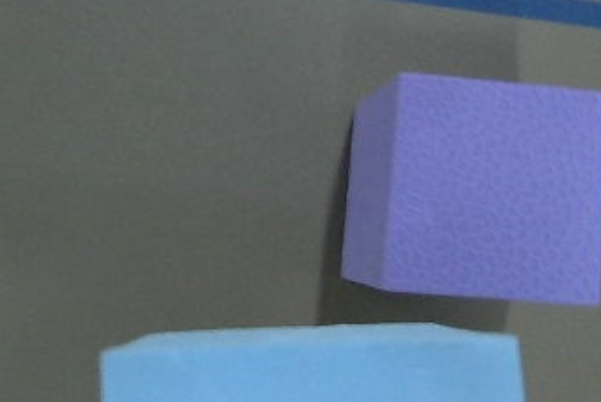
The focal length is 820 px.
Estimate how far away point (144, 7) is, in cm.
27.7
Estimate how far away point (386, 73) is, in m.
0.280
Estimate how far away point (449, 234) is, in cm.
21.7
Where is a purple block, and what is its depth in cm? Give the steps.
Position in the image: (476, 176)
Opposite edges: (469, 295), (486, 80)
Apparent size = √((486 - 469)² + (295 - 80)²) = 216 px
True size ≈ 5.8 cm
Depth = focal length · true size / apparent size = 820 · 5.8 / 216 = 22.0 cm
